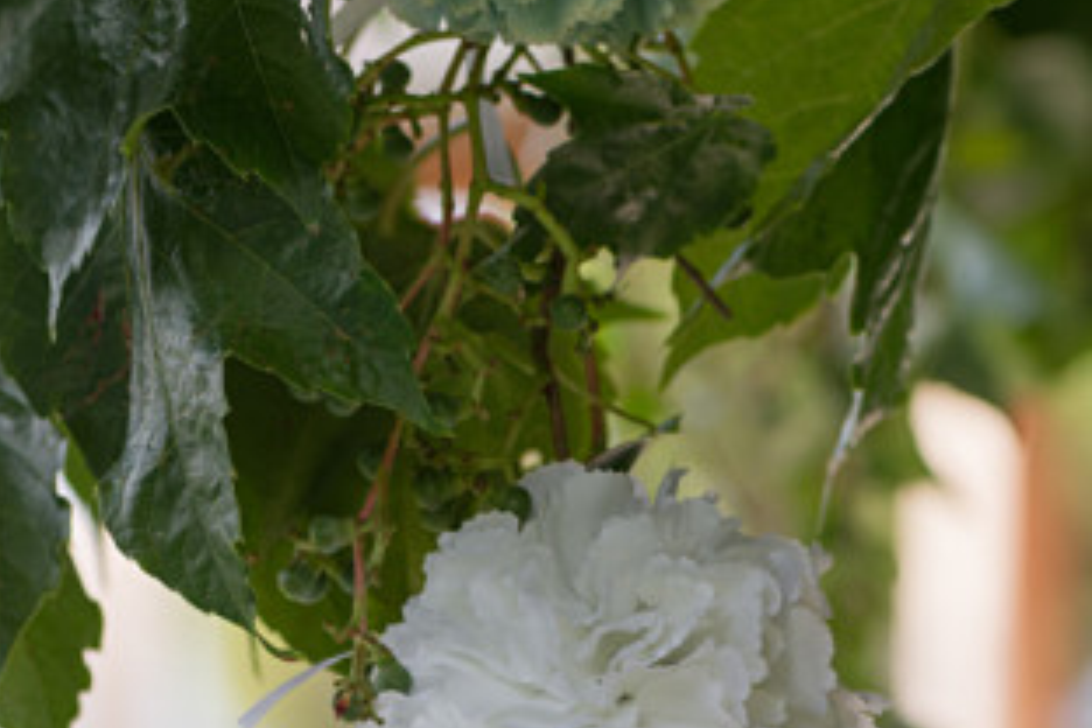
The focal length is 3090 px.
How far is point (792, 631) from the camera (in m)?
0.537
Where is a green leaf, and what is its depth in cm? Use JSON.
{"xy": [176, 439], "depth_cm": 52.7}
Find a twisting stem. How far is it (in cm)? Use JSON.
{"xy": [547, 362], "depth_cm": 57.0}
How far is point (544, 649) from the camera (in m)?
0.530
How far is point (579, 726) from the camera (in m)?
0.527
